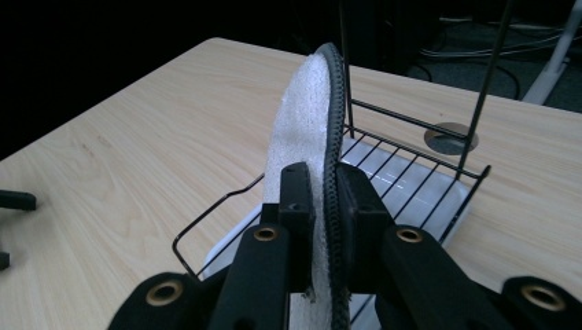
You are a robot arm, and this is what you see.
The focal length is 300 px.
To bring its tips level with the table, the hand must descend six inches.
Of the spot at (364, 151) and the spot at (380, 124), the spot at (364, 151) is higher.
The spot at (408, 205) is one inch above the table.
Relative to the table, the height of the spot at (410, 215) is one inch.
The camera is nine inches above the table.
